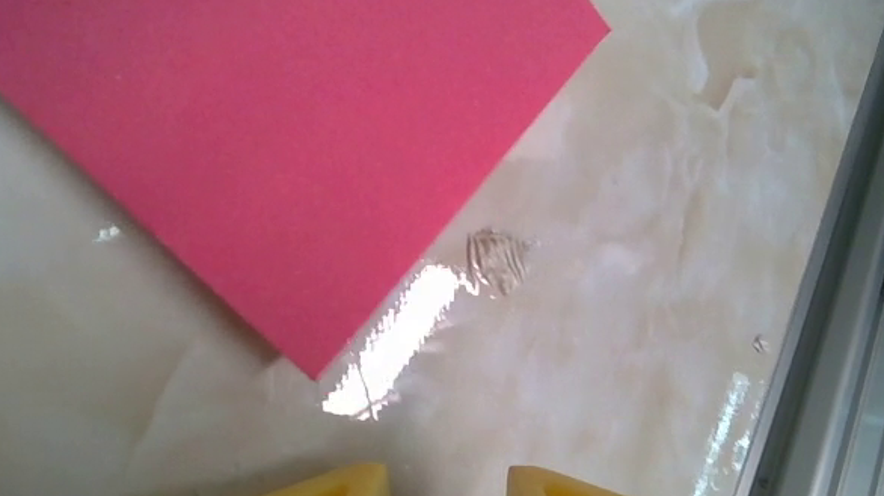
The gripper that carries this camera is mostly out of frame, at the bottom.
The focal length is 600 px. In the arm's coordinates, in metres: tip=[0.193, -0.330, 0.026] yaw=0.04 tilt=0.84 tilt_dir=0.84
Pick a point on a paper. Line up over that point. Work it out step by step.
Paper: at (275, 107)
Spot straight below the gripper: (407, 478)
Gap right in the picture ≈ -0.028 m
Gap up in the picture ≈ 0.060 m
Picture right, in the arm's axes = (cos(yaw), sin(yaw)) = (cos(0.04), sin(0.04)) = (0.999, 0.040)
Picture up, in the arm's axes = (-sin(yaw), cos(yaw)) = (-0.040, 0.999)
Move = gap right × picture right + gap up × picture up = -0.028 × (0.999, 0.040) + 0.060 × (-0.040, 0.999) = (-0.030, 0.059) m
Goal = tip + move = (0.193, -0.330) + (-0.030, 0.059) = (0.163, -0.271) m
Distance to move = √((-0.030)² + 0.059²) = 0.066 m
Lined up to begin with (within 0.02 m)? 0.066 ≥ 0.02, so no
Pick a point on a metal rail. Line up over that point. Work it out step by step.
Metal rail: at (847, 347)
Spot straight below the gripper: (407, 478)
Gap right in the picture ≈ 0.188 m
Gap up in the picture ≈ 0.022 m
Picture right, in the arm's axes = (cos(yaw), sin(yaw)) = (cos(0.04), sin(0.04)) = (0.999, 0.040)
Picture up, in the arm's axes = (-sin(yaw), cos(yaw)) = (-0.040, 0.999)
Move = gap right × picture right + gap up × picture up = 0.188 × (0.999, 0.040) + 0.022 × (-0.040, 0.999) = (0.187, 0.029) m
Goal = tip + move = (0.193, -0.330) + (0.187, 0.029) = (0.380, -0.301) m
Distance to move = √(0.187² + 0.029²) = 0.189 m
Lined up to begin with (within 0.02 m)? 0.189 ≥ 0.02, so no
